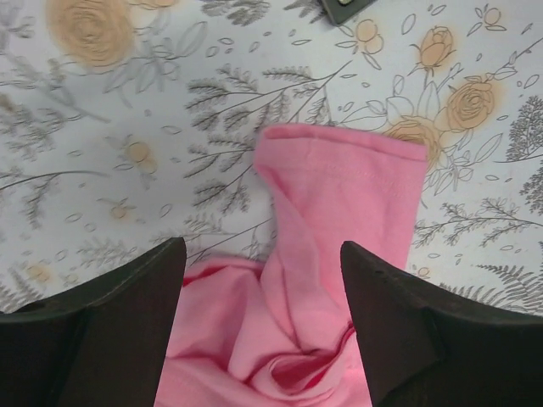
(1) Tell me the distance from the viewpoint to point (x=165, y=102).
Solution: ~17.8 cm
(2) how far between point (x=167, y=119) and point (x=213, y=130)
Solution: ~2.5 cm
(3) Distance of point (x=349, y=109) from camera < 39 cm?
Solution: yes
